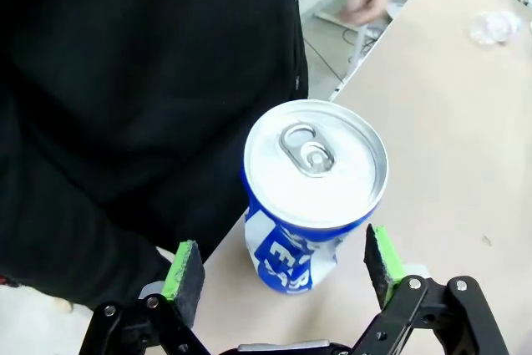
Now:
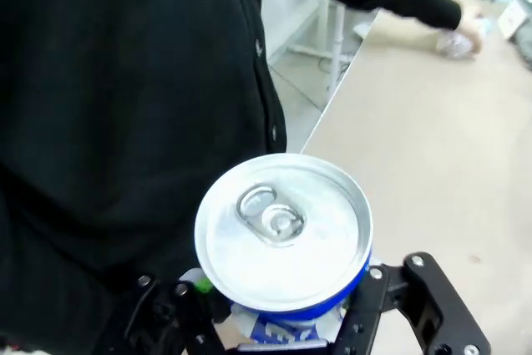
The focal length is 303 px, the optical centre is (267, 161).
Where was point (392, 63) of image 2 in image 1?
[425, 38]
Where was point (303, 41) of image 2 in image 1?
[330, 10]
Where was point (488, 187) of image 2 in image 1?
[505, 174]
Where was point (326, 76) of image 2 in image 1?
[349, 47]
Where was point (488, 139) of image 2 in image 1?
[509, 129]
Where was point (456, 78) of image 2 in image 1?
[485, 65]
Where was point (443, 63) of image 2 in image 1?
[474, 49]
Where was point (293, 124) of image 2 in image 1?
[309, 89]
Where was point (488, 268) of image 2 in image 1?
[496, 253]
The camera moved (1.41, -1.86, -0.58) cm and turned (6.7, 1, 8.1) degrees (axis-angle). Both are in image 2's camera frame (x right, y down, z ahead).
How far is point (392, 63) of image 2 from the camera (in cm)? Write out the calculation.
In image 1: (425, 38)
Lens distortion: too large to triangulate
Estimated depth ≈ 39.9 cm
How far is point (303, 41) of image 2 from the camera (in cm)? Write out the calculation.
In image 1: (330, 10)
Lens distortion: too large to triangulate
Estimated depth ≈ 213.8 cm
